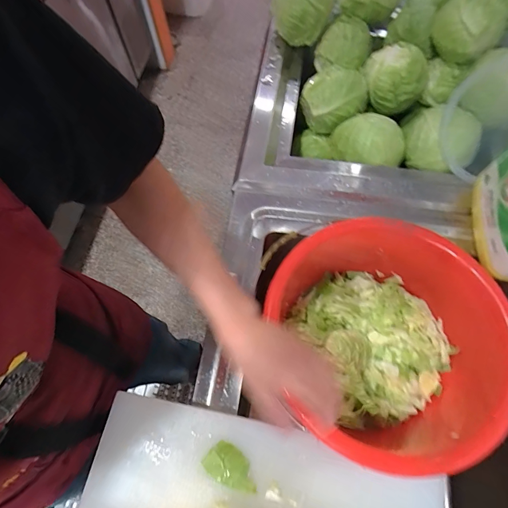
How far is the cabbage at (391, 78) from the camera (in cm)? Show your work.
Endpoints: (395, 42), (395, 115)
Actual span ≈ 15.8 cm
Span in the image = 115 − 42 = 73 px
Focal length ≈ 330 px
Distance from the camera = focal length × actual span / span in the image = 330 × 15.8 / 73 = 71.4 cm
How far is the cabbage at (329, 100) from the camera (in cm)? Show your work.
Endpoints: (299, 100), (368, 100)
Actual span ≈ 15.2 cm
Span in the image = 368 − 299 = 69 px
Distance from the camera = focal length × actual span / span in the image = 330 × 15.2 / 69 = 72.7 cm
